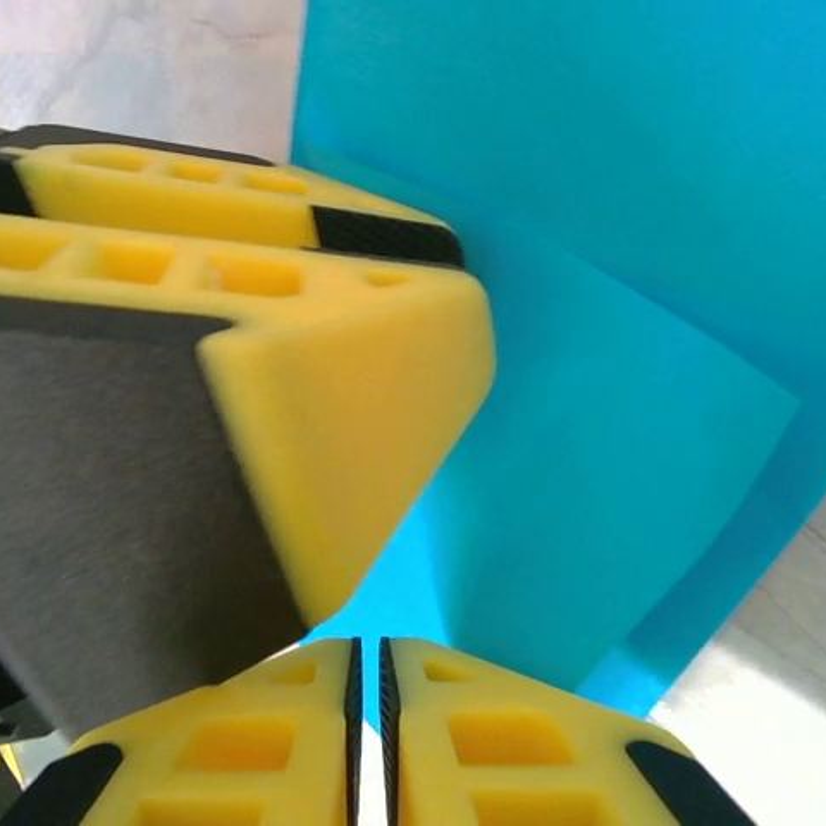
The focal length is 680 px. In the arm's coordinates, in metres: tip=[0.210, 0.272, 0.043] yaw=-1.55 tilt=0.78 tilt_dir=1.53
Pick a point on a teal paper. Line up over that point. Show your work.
Teal paper: pixel (718, 154)
Spot straight below the gripper: (500, 570)
Gap right in the picture ~ 0.022 m
Gap up in the picture ~ 0.066 m
Picture right, in the arm's axes = (cos(yaw), sin(yaw)) = (cos(-1.55), sin(-1.55)) = (0.021, -1.000)
Picture up, in the arm's axes = (-sin(yaw), cos(yaw)) = (1.000, 0.021)
Move = gap right * picture right + gap up * picture up = 0.022 * (0.021, -1.000) + 0.066 * (1.000, 0.021) = (0.066, -0.021) m
New position = tip + move = (0.210, 0.272) + (0.066, -0.021) = (0.276, 0.251) m
Distance to move = sqrt(0.066**2 + (-0.021)**2) = 0.069 m
Lined up already (within 0.02 m)? 0.069 >= 0.02, so no
